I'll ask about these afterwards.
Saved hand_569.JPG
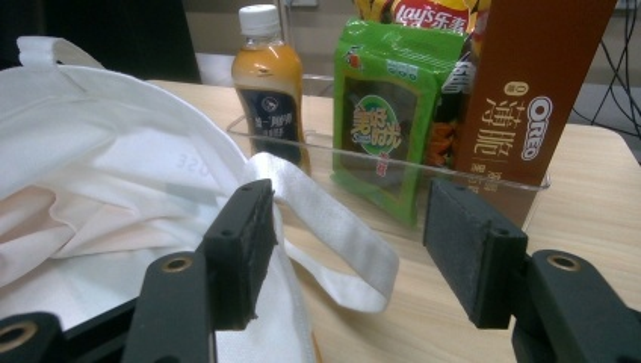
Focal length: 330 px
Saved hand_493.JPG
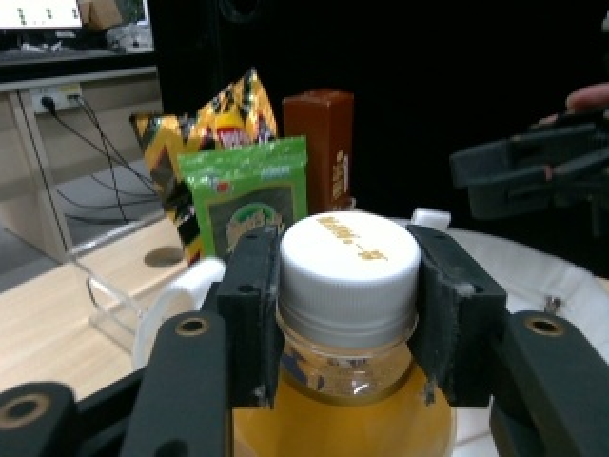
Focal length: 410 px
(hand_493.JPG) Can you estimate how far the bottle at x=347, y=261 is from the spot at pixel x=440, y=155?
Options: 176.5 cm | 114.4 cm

114.4 cm

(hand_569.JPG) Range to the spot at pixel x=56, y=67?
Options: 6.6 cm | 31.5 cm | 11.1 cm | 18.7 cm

18.7 cm

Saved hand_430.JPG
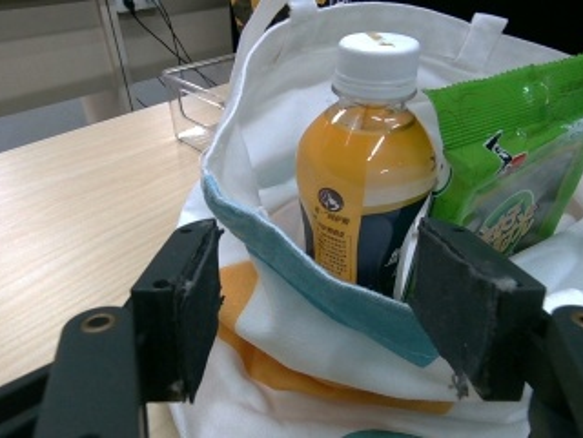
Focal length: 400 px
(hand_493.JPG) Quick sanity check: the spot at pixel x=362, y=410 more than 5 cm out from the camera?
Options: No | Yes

Yes

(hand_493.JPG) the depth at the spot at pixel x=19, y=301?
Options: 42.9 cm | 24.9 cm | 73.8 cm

42.9 cm

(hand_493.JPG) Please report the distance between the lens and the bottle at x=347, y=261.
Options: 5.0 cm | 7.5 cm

7.5 cm

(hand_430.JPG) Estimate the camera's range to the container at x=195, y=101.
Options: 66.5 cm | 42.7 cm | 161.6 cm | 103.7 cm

42.7 cm

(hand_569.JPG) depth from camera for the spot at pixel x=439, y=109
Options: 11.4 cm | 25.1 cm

25.1 cm

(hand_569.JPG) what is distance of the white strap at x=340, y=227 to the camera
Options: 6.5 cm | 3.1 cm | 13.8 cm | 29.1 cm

13.8 cm

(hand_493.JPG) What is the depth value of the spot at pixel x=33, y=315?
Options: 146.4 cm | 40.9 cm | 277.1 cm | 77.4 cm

40.9 cm

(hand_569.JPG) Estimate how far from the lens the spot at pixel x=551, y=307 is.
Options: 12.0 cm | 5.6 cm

5.6 cm

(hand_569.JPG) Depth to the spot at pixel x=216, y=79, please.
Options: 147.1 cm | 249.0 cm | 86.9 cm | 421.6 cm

249.0 cm

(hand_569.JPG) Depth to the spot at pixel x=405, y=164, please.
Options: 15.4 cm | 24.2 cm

24.2 cm

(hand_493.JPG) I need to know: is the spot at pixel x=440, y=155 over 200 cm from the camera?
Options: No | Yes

No

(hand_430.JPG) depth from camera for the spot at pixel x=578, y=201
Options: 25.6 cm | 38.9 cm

25.6 cm

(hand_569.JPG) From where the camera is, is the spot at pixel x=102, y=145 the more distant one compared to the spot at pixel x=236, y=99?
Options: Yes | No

No

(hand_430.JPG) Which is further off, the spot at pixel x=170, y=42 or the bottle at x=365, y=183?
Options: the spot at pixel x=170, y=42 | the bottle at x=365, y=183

the spot at pixel x=170, y=42

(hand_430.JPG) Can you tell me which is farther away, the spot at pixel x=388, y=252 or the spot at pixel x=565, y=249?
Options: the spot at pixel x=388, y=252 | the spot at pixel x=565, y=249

the spot at pixel x=565, y=249

